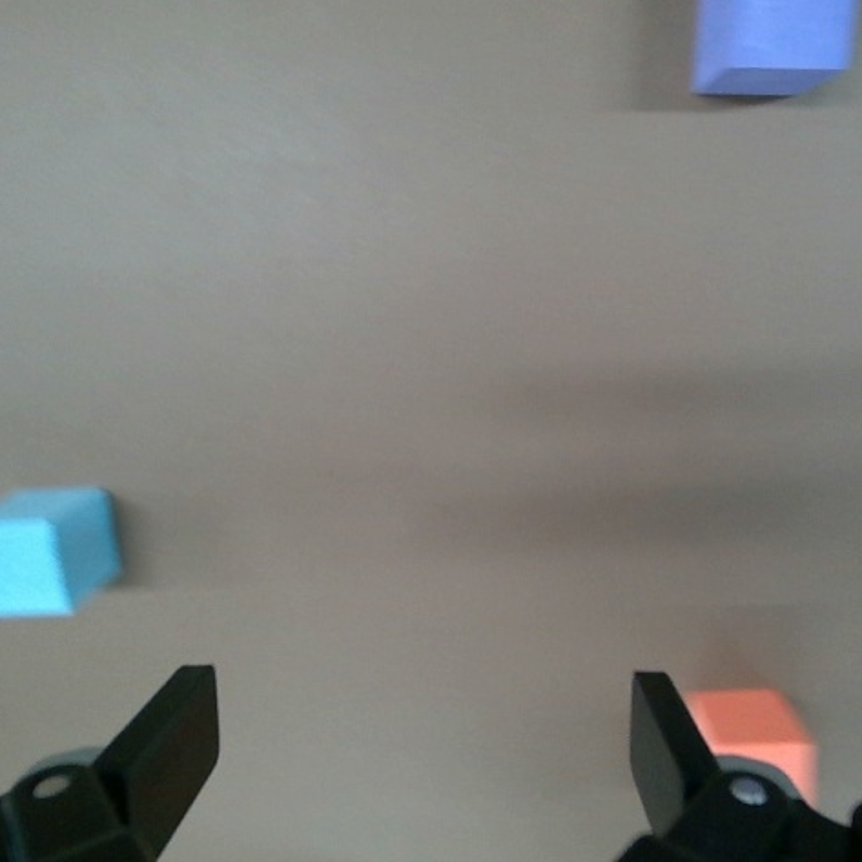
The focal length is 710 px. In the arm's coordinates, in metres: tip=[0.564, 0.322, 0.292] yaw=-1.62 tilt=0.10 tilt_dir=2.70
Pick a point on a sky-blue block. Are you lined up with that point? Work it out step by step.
Sky-blue block: pixel (37, 551)
Where the gripper would land: (473, 423)
Offset right in the picture ≈ -0.252 m
Offset up in the picture ≈ -0.059 m
Picture right, in the arm's axes = (cos(yaw), sin(yaw)) = (cos(-1.62), sin(-1.62)) = (-0.049, -0.999)
Picture up, in the arm's axes = (-sin(yaw), cos(yaw)) = (0.999, -0.049)
Move = offset right × picture right + offset up × picture up = -0.252 × (-0.049, -0.999) + (-0.059) × (0.999, -0.049) = (-0.047, 0.255) m
Goal = tip + move = (0.564, 0.322) + (-0.047, 0.255) = (0.517, 0.577) m
Distance to move = √((-0.047)² + 0.255²) = 0.259 m
Lined up (within 0.02 m)? 0.259 ≥ 0.02, so no
